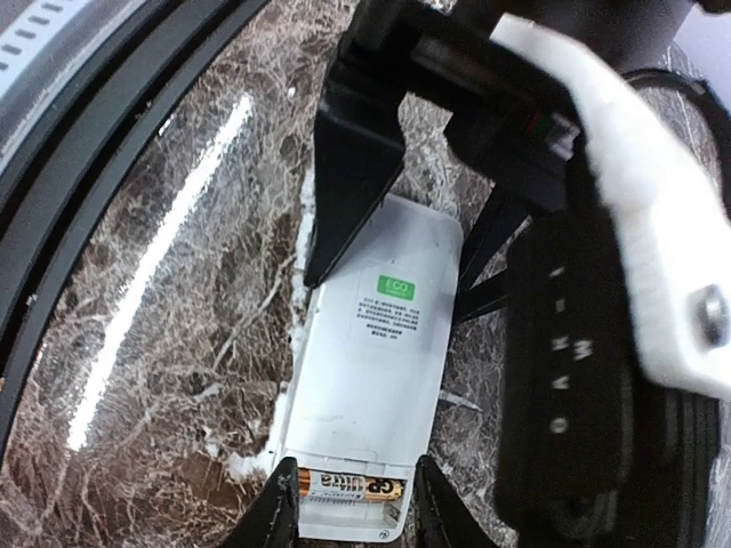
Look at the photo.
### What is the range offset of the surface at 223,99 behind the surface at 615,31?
9.5cm.

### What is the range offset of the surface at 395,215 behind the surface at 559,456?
11.3cm.

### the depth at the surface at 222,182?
15.0cm.

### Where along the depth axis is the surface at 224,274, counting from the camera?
14.3cm.

